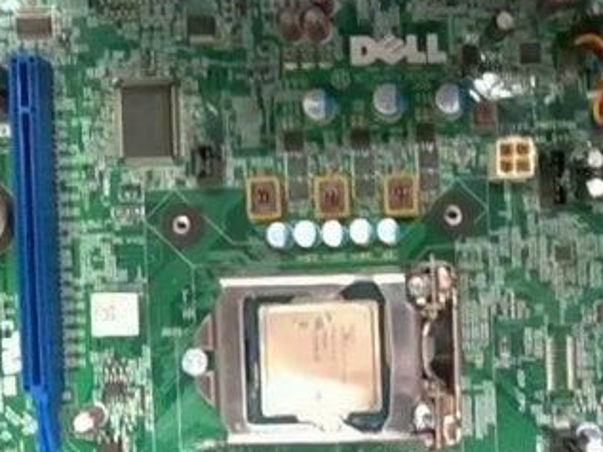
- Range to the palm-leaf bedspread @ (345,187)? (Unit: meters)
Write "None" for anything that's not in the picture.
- None
- What depth would a depth sensor at the camera report for the spot at pixel (577,48)? (Unit: meters)
- 0.206 m.
- Say how far the spot at pixel (99,426) is from the spot at pixel (168,63). (Unit: meters)
- 0.103 m.
- Give me the depth of the scale @ (501,212). (Unit: meters)
Write "None" for anything that's not in the picture.
- None
- How far does the green motherboard @ (219,78) lie from the point of view of this shot? (Unit: meters)
Write "None" for anything that's not in the picture.
- 0.214 m.
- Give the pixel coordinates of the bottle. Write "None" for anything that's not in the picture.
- None
